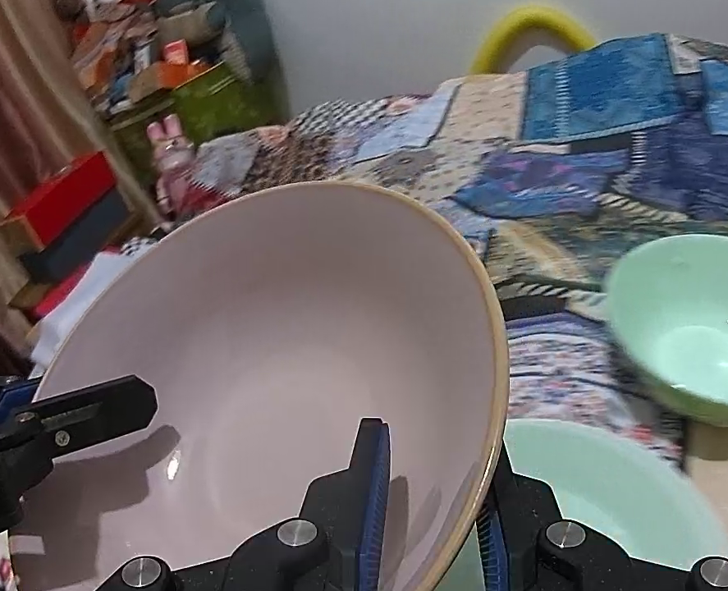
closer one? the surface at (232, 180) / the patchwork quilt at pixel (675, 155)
the patchwork quilt at pixel (675, 155)
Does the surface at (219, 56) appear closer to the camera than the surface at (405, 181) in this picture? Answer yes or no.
no
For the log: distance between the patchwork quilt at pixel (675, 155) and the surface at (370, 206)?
approx. 19.0 inches
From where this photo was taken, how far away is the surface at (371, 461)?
approx. 3.9 inches
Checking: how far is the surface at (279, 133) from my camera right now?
approx. 43.5 inches
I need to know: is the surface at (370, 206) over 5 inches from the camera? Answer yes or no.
yes
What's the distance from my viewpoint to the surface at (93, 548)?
approx. 5.3 inches
